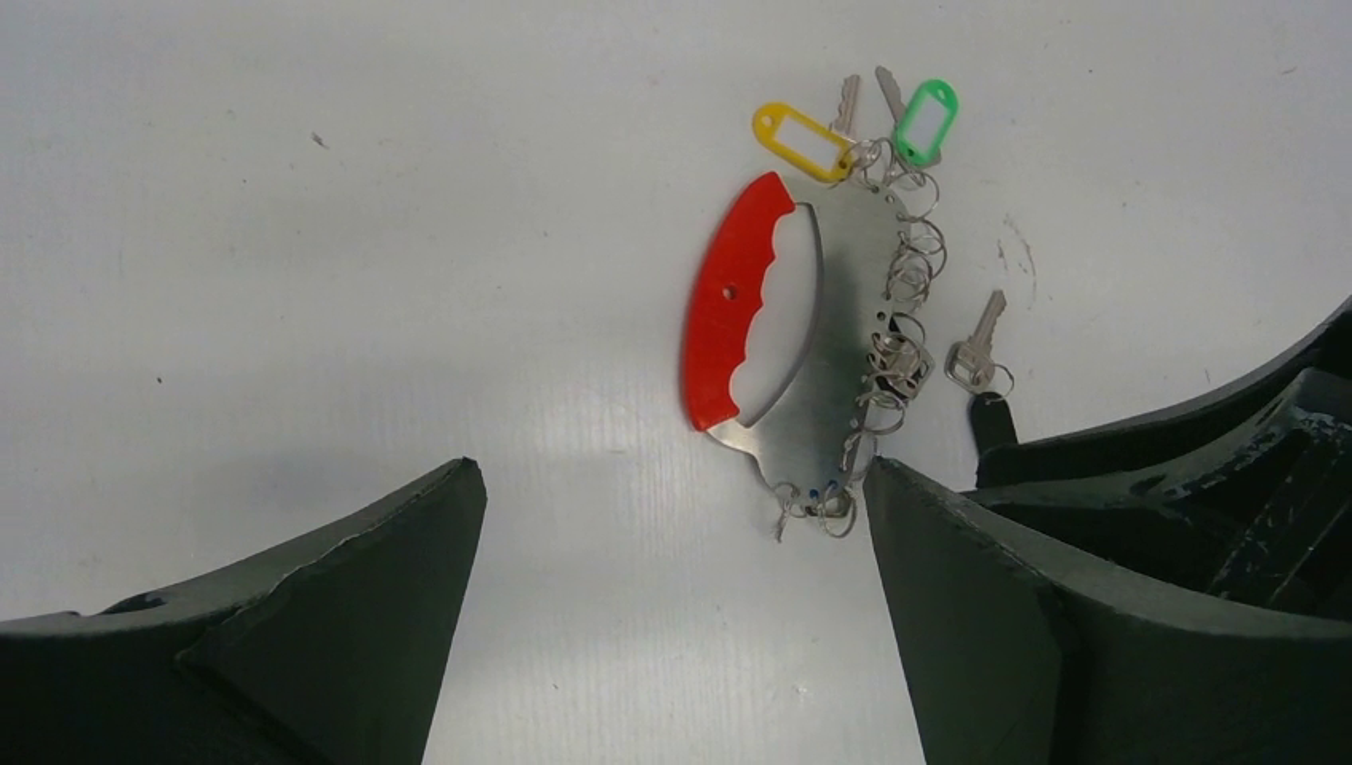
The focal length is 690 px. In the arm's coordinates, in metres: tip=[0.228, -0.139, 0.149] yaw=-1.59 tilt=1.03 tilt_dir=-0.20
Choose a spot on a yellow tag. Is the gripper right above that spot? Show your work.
Yellow tag: pixel (809, 147)
Where the gripper would land: (588, 475)
Error right in the picture ≈ 0.096 m
Error up in the picture ≈ 0.147 m
Picture right, in the arm's axes = (cos(yaw), sin(yaw)) = (cos(-1.59), sin(-1.59)) = (-0.019, -1.000)
Picture up, in the arm's axes = (-sin(yaw), cos(yaw)) = (1.000, -0.019)
Move = error right × picture right + error up × picture up = 0.096 × (-0.019, -1.000) + 0.147 × (1.000, -0.019) = (0.145, -0.099) m
Goal = tip + move = (0.228, -0.139) + (0.145, -0.099) = (0.373, -0.238) m
Distance to move = √(0.145² + (-0.099)²) = 0.176 m
Lined up (within 0.02 m)? 0.176 ≥ 0.02, so no
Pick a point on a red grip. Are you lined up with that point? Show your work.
Red grip: pixel (724, 302)
Where the gripper would land: (588, 475)
Error right in the picture ≈ 0.055 m
Error up in the picture ≈ 0.072 m
Picture right, in the arm's axes = (cos(yaw), sin(yaw)) = (cos(-1.59), sin(-1.59)) = (-0.019, -1.000)
Picture up, in the arm's axes = (-sin(yaw), cos(yaw)) = (1.000, -0.019)
Move = error right × picture right + error up × picture up = 0.055 × (-0.019, -1.000) + 0.072 × (1.000, -0.019) = (0.071, -0.056) m
Goal = tip + move = (0.228, -0.139) + (0.071, -0.056) = (0.299, -0.195) m
Distance to move = √(0.071² + (-0.056)²) = 0.090 m
Lined up (within 0.02 m)? 0.090 ≥ 0.02, so no
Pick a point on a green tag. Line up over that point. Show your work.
Green tag: pixel (931, 110)
Where the gripper would land: (588, 475)
Error right in the picture ≈ 0.161 m
Error up in the picture ≈ 0.174 m
Picture right, in the arm's axes = (cos(yaw), sin(yaw)) = (cos(-1.59), sin(-1.59)) = (-0.019, -1.000)
Picture up, in the arm's axes = (-sin(yaw), cos(yaw)) = (1.000, -0.019)
Move = error right × picture right + error up × picture up = 0.161 × (-0.019, -1.000) + 0.174 × (1.000, -0.019) = (0.171, -0.164) m
Goal = tip + move = (0.228, -0.139) + (0.171, -0.164) = (0.399, -0.303) m
Distance to move = √(0.171² + (-0.164)²) = 0.237 m
Lined up already (within 0.02 m)? 0.237 ≥ 0.02, so no
